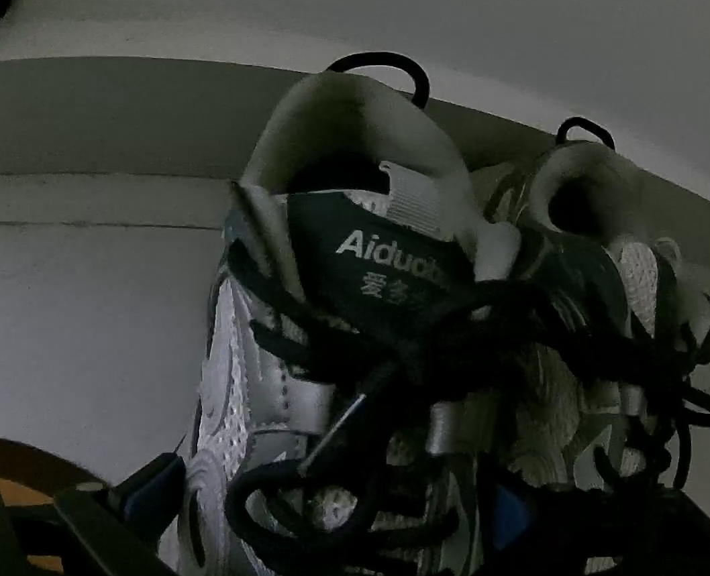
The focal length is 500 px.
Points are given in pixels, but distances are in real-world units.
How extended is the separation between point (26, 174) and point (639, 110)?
0.322m

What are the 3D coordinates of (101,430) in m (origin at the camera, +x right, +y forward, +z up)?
(-0.106, 0.184, -0.058)

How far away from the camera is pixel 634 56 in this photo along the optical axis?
0.674 feet

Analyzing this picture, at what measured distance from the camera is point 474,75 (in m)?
0.216

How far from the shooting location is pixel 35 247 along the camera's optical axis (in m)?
0.210

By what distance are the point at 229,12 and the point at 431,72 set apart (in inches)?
3.68

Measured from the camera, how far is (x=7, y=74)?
0.151 m

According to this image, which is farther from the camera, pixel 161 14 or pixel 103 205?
pixel 103 205

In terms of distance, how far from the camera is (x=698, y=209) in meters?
0.299

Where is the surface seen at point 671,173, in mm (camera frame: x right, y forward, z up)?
(218, 288, 85)

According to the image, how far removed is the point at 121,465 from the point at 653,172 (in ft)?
1.151

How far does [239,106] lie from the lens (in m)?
0.197

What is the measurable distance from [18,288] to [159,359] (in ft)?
0.264

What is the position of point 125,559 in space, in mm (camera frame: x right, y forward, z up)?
(-34, 60, -39)

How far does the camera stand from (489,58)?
208 mm

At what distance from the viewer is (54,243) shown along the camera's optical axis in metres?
0.215

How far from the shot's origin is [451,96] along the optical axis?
225mm

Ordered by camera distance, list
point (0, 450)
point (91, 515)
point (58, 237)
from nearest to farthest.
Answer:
point (91, 515) < point (0, 450) < point (58, 237)

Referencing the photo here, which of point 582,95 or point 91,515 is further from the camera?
point 582,95

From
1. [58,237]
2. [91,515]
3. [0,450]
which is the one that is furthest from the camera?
[58,237]

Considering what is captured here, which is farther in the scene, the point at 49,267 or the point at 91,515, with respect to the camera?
the point at 49,267

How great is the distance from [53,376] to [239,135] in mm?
134

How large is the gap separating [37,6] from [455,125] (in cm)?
19.4
